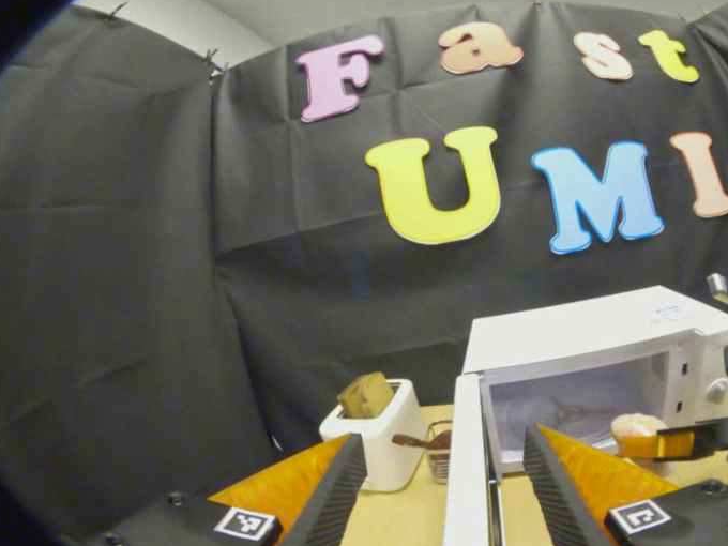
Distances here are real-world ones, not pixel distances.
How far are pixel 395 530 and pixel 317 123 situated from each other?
1126 millimetres

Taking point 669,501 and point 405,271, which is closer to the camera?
point 669,501

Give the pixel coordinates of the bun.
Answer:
(636, 425)

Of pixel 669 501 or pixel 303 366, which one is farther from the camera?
pixel 303 366

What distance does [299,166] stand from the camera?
3.066 feet

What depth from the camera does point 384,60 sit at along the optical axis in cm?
92.4

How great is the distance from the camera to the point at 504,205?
2.637 ft

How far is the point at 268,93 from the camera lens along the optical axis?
0.984 metres

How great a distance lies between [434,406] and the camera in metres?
0.811

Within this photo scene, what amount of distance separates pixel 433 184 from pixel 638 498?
884 mm

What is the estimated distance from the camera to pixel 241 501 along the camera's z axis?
8.3 centimetres

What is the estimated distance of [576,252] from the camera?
76.2 cm

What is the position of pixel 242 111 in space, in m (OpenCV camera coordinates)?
(-0.443, -0.607, 0.995)

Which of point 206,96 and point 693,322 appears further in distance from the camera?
point 206,96

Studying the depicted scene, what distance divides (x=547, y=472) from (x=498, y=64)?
1.144 meters

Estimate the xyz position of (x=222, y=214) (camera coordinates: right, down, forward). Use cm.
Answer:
(-41.9, -18.9, 92.5)

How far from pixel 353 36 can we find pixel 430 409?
4.570ft

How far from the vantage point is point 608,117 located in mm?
718
